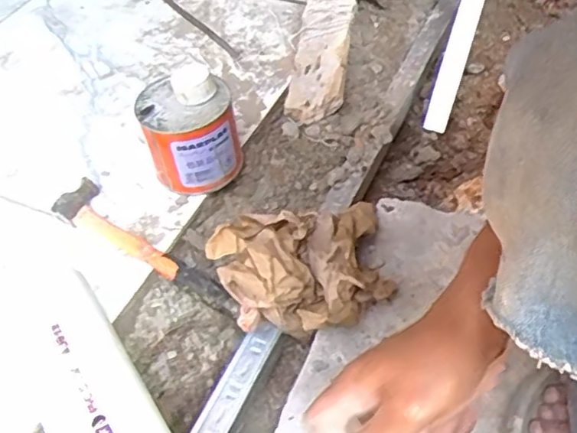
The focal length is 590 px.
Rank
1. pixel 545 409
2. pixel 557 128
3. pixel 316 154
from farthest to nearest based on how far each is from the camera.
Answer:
pixel 316 154
pixel 545 409
pixel 557 128

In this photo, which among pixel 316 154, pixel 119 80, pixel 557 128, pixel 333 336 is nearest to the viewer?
pixel 557 128

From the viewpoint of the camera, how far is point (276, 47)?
2.663 feet

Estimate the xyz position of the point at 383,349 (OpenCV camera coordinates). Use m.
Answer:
(0.055, 0.077, 0.346)

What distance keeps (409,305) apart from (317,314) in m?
0.096

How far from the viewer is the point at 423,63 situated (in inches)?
31.24

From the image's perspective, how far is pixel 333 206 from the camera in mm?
662

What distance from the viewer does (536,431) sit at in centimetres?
46.4

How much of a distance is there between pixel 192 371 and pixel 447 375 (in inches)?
13.64

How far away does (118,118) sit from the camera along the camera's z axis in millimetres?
749

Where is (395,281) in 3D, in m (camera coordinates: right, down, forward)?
(0.105, 0.064, 0.583)

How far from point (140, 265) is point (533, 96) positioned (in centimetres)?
46.3

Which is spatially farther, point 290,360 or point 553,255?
point 290,360

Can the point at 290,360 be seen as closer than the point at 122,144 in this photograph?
Yes

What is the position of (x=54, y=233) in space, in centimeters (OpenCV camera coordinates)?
(-24.5, 1.8, 62.0)

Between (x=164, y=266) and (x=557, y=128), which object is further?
(x=164, y=266)

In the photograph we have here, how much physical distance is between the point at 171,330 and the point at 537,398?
343 mm

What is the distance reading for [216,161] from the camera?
62.2cm

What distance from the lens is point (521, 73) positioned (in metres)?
0.213

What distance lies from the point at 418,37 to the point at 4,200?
0.577 meters

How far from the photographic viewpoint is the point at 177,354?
605mm

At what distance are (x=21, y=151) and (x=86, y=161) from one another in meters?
0.091

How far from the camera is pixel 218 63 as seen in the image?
31.47 inches
